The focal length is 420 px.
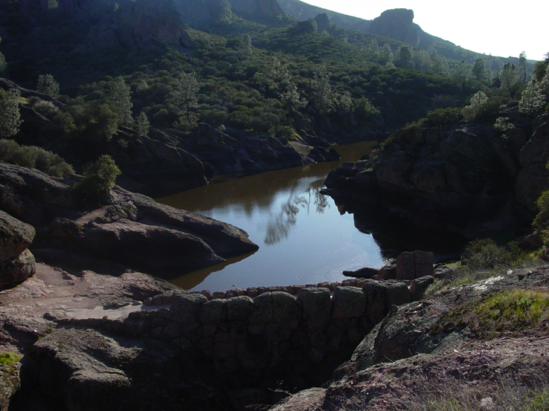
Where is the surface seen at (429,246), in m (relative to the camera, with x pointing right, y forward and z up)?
(9.48, 25.44, -2.50)

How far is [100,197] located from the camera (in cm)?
2151

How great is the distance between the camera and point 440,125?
112ft

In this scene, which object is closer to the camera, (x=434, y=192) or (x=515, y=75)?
(x=434, y=192)

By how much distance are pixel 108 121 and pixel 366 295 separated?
31948 mm

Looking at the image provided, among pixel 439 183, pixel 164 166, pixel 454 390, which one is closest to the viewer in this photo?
pixel 454 390

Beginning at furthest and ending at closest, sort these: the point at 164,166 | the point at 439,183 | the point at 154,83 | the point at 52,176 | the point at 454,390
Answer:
the point at 154,83
the point at 164,166
the point at 439,183
the point at 52,176
the point at 454,390

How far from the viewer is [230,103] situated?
2487 inches

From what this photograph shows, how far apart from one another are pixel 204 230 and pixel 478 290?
17595mm

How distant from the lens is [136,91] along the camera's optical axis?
200 ft

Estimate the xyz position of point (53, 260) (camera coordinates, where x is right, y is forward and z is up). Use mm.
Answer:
(-8964, 16893, -2236)

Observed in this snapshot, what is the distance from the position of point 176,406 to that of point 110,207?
13851mm

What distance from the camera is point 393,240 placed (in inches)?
1063

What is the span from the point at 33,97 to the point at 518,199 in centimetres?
4170

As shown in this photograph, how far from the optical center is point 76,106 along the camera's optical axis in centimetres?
4079

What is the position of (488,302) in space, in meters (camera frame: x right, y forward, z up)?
(3.54, 6.89, -1.61)

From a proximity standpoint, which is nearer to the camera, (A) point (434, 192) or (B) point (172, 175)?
(A) point (434, 192)

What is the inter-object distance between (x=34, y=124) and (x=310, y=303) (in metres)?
33.6

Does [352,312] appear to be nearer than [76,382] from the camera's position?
No

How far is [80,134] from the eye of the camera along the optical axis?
3573 centimetres

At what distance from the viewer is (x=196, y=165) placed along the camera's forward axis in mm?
41548

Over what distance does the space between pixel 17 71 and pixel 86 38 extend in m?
18.9

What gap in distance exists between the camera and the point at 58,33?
78.6m
